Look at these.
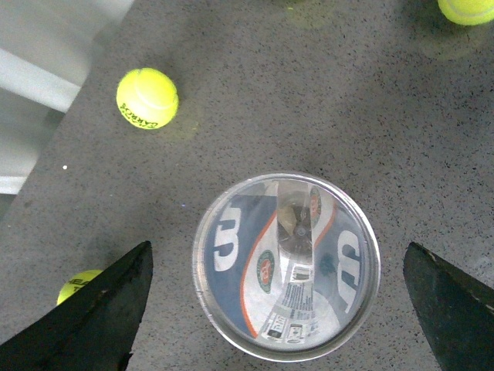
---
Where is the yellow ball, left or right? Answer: Left.
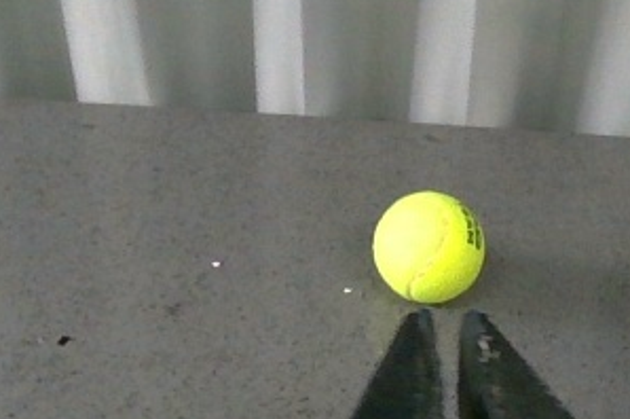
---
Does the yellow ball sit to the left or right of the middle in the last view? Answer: Right.
